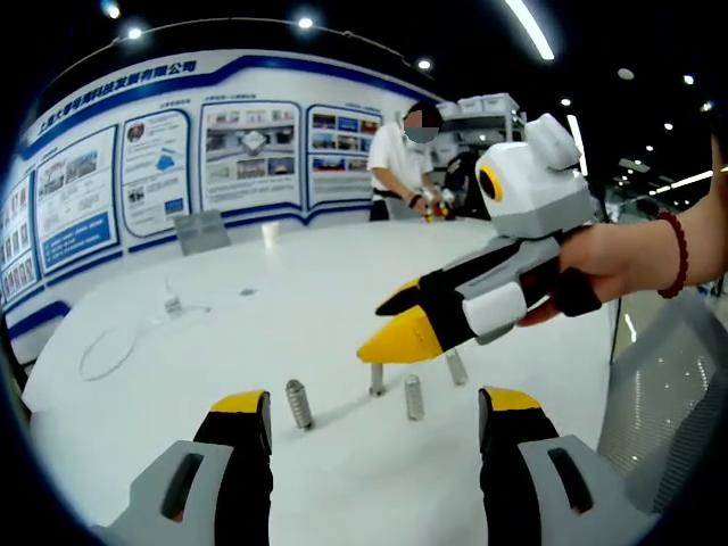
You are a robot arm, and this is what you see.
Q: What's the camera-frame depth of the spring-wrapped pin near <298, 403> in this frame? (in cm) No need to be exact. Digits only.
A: 17
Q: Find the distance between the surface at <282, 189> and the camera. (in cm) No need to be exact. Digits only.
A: 205
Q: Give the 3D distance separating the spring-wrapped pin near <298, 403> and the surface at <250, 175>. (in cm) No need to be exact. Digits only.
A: 218
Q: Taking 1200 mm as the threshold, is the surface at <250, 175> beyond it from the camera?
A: yes
